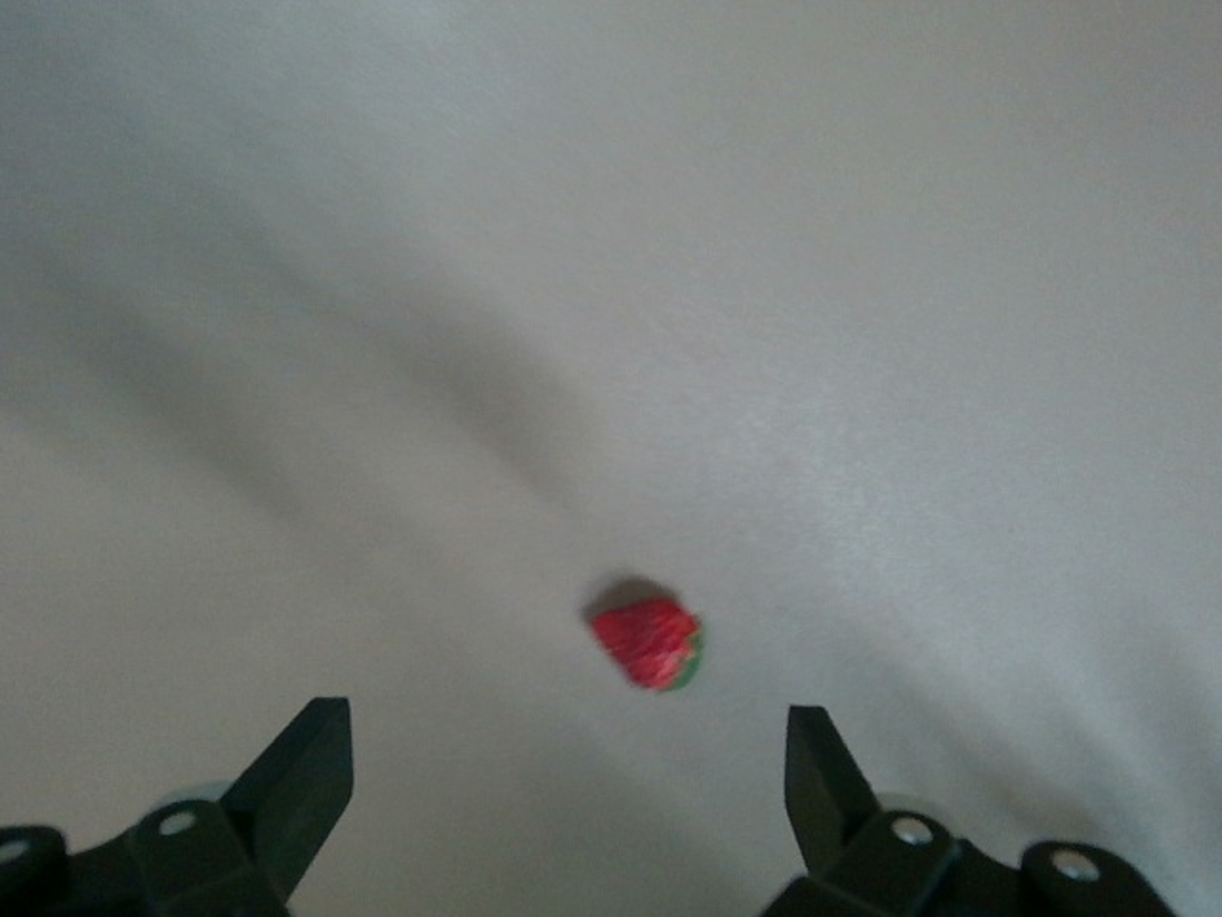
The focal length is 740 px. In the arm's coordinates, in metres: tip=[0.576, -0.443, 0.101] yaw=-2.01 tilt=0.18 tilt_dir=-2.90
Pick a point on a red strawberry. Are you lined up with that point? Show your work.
Red strawberry: at (655, 639)
Where the gripper would land: (555, 580)
Error right in the image ≈ 0.034 m
Error up in the image ≈ -0.021 m
Image right, in the arm's axes = (cos(yaw), sin(yaw)) = (cos(-2.01), sin(-2.01)) = (-0.425, -0.905)
Image up, in the arm's axes = (-sin(yaw), cos(yaw)) = (0.905, -0.425)
Move = error right · image right + error up · image up = 0.034 · (-0.425, -0.905) + (-0.021) · (0.905, -0.425) = (-0.033, -0.022) m
Goal = tip + move = (0.576, -0.443) + (-0.033, -0.022) = (0.543, -0.465) m
Distance to move = √((-0.033)² + (-0.022)²) = 0.040 m
Lined up (within 0.02 m)? 0.040 ≥ 0.02, so no
